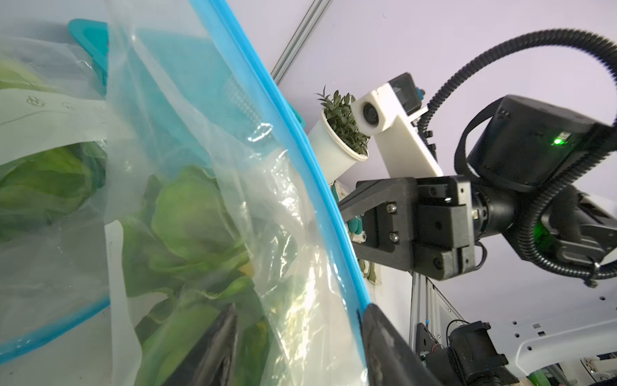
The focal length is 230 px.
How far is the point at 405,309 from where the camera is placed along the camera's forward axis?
567 millimetres

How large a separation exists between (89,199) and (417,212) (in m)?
0.307

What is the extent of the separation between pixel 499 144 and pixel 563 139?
36mm

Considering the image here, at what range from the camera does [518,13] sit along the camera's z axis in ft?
1.615

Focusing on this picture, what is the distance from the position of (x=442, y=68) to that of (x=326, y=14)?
344mm

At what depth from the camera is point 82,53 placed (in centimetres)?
26.5

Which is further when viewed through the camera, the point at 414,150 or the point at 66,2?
the point at 66,2

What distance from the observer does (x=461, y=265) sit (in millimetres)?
169

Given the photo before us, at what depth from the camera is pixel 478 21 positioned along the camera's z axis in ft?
1.715

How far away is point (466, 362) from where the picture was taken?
40.1 centimetres

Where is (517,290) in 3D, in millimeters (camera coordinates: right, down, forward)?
(586, 255, 661)

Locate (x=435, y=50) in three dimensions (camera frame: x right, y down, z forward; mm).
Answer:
(317, -334, 572)

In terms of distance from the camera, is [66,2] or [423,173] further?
[66,2]

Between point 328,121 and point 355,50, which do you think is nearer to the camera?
point 328,121

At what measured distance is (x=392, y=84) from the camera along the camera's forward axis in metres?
0.187

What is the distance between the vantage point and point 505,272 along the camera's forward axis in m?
0.659

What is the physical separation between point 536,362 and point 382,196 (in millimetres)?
413
